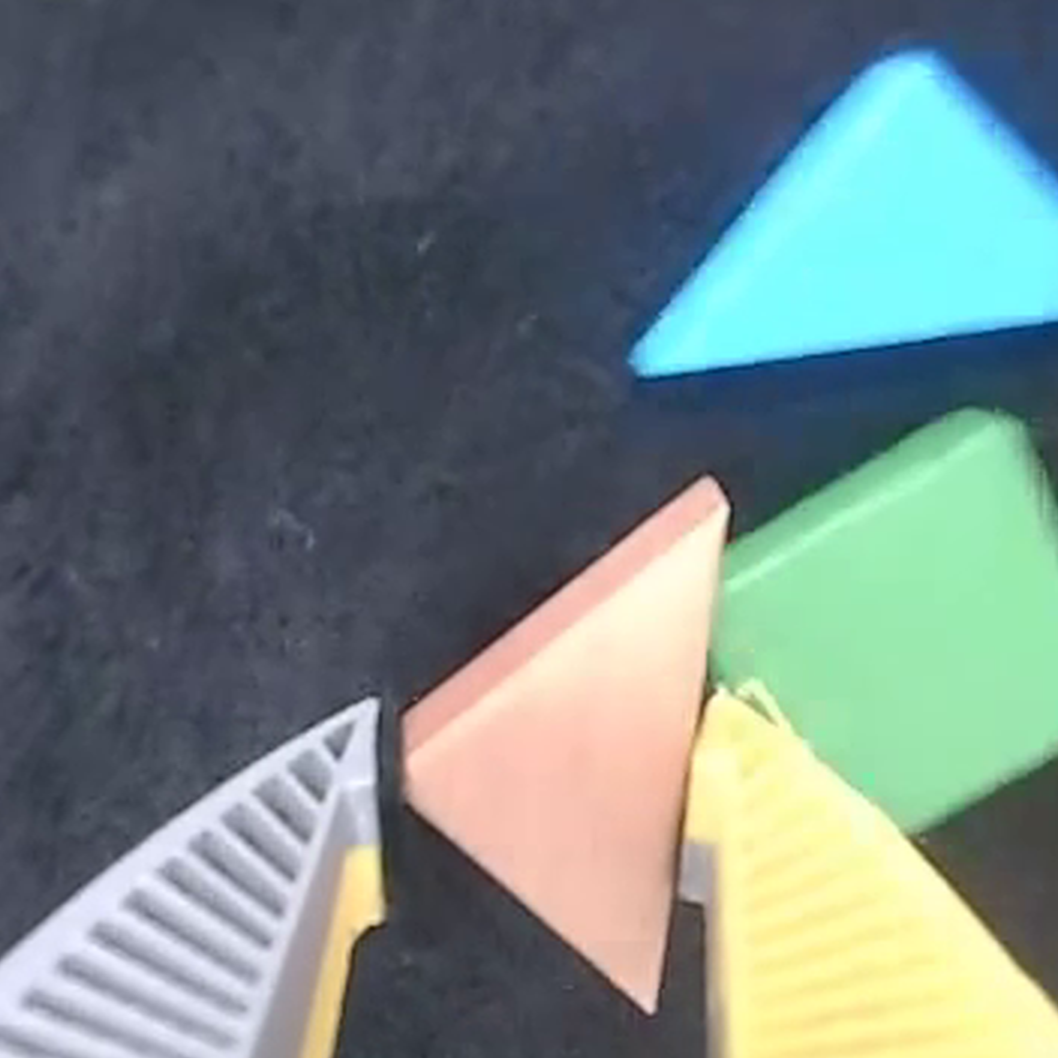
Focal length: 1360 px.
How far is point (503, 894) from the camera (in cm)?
14.9
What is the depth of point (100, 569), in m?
0.135
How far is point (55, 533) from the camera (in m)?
0.133
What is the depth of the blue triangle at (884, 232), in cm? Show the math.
Real size ≈ 2.5 cm
Edges: (862, 74), (900, 345)
Apparent size = √((900 − 862)² + (345 − 74)²) = 274 px
Depth = focal length × real size ÷ apparent size = 1360 × 2.5 ÷ 274 = 12.4 cm
